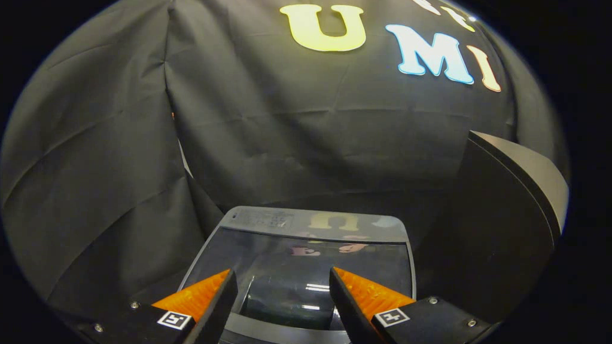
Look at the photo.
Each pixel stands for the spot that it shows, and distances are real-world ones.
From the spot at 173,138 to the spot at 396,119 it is 82.2 cm.
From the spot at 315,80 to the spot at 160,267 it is 95.6 cm.
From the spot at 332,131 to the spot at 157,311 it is 71.1 cm.
